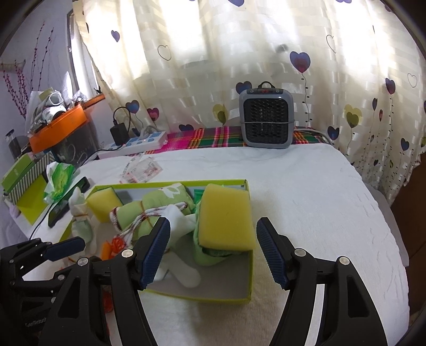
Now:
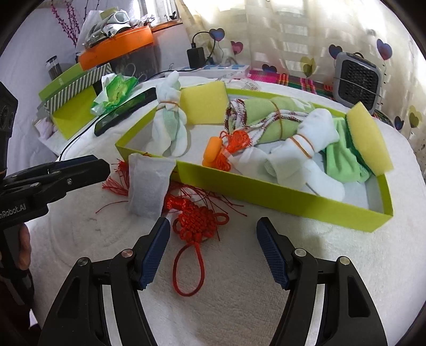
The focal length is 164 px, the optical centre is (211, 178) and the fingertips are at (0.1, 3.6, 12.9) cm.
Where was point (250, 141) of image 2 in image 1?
[125, 243]
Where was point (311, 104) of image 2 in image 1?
[181, 188]
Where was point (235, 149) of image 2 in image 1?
[117, 251]
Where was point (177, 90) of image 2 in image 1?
[82, 203]
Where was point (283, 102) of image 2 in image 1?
[150, 200]
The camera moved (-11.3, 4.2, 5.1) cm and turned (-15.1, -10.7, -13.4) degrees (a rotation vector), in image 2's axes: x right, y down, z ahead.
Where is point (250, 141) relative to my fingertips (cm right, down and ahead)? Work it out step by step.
Match in image 1: (125, 243)
Lens distortion: too large to triangulate
Depth by eye: about 13.8 cm
Right of the camera = (x - centre x) * depth / focal length = (250 - 211) * 13.8 / 164 = 3.3 cm
Down from the camera = (y - centre y) * depth / focal length = (141 - 178) * 13.8 / 164 = -3.1 cm
Offset = (right, down, depth) - fingertips = (3.3, -3.1, 13.8) - (0.1, 3.6, 12.9) = (3.2, -6.7, 0.9) cm
Between the fingers? no
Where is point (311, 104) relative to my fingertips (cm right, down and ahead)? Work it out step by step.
Match in image 1: (181, 188)
Lens distortion: too large to triangulate
Depth by eye: about 15.3 cm
Right of the camera: about 11.7 cm
Down from the camera: about -8.8 cm
Offset = (right, down, depth) - fingertips = (11.7, -8.8, 15.3) - (0.1, 3.6, 12.9) = (11.6, -12.4, 2.4) cm
Between the fingers? no
